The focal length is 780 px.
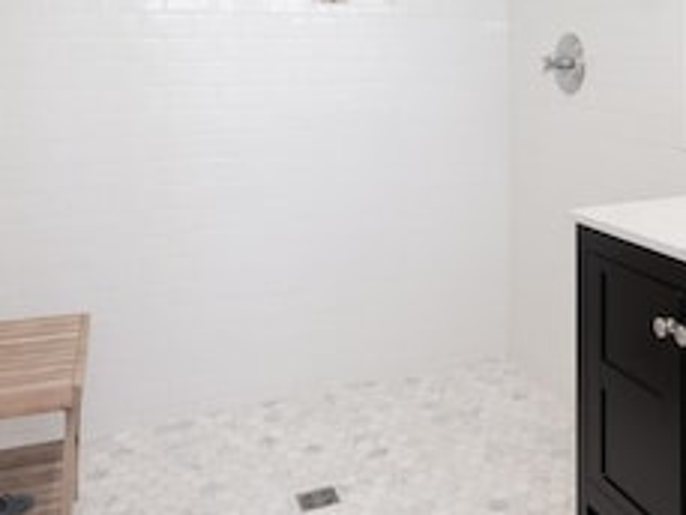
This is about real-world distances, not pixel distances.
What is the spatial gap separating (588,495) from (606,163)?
123 centimetres

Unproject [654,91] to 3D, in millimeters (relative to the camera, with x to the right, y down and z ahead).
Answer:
(927, -487, 2160)

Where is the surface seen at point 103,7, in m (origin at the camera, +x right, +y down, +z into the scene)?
(-0.78, -0.86, 2.81)

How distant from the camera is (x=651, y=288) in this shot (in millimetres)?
1305

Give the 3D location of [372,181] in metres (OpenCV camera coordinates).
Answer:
(0.14, -0.31, 3.15)

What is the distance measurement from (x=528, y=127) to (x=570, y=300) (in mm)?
713

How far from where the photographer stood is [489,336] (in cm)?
338

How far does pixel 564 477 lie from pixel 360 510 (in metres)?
0.61

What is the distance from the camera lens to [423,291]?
129 inches

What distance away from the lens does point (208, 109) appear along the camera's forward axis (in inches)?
117

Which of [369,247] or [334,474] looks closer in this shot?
[334,474]

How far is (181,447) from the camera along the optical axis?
2949 mm

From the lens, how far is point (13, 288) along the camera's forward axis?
2.97 metres

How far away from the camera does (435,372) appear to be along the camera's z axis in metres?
3.32

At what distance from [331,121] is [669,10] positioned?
142 centimetres

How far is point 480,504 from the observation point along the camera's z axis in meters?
2.37

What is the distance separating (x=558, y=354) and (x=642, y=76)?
3.83ft

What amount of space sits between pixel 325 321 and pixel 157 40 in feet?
3.96

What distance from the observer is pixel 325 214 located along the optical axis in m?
3.15
